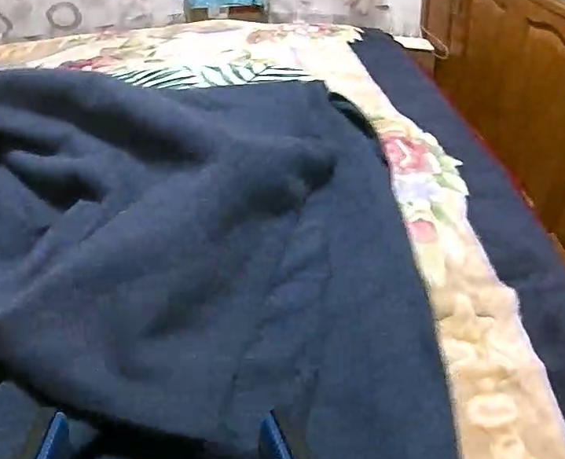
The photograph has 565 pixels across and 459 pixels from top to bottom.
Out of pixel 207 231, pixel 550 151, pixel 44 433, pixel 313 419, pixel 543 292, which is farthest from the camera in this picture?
pixel 550 151

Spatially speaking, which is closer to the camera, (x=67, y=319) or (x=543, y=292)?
(x=67, y=319)

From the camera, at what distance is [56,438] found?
89 mm

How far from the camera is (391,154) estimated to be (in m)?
0.788

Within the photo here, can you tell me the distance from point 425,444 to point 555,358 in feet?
1.535

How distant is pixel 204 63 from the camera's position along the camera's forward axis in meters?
1.110

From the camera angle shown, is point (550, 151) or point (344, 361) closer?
point (344, 361)

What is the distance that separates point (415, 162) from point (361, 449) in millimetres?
707

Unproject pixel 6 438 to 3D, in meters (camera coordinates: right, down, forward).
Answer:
(-0.074, 0.057, 0.109)

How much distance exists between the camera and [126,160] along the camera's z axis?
0.193m

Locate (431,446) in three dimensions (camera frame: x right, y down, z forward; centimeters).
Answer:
(4.3, 5.5, 11.7)

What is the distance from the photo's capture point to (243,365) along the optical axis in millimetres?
133

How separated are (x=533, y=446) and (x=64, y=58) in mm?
1342

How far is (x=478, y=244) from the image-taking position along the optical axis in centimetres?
62.6

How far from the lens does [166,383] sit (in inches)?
4.84

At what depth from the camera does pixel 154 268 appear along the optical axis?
0.143m

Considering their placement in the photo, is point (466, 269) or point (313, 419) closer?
point (313, 419)

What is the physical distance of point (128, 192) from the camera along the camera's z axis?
0.580 feet

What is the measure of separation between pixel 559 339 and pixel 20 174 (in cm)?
56.9

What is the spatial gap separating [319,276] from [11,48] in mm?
1544

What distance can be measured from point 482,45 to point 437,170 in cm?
109.7

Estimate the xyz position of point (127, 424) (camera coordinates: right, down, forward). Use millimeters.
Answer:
(-39, 51, 114)

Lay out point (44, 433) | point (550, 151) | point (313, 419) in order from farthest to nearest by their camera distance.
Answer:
point (550, 151) > point (313, 419) > point (44, 433)
